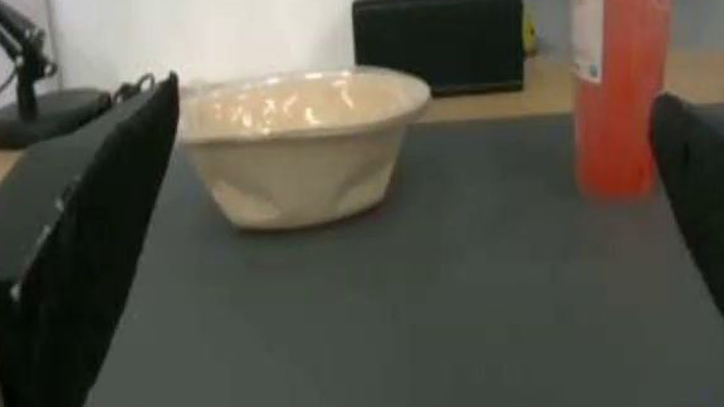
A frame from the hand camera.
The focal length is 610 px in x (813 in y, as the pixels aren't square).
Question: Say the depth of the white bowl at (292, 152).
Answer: 16.8 inches.

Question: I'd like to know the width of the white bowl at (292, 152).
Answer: 6.1 inches.

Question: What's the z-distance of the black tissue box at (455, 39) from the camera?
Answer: 28.1 inches.

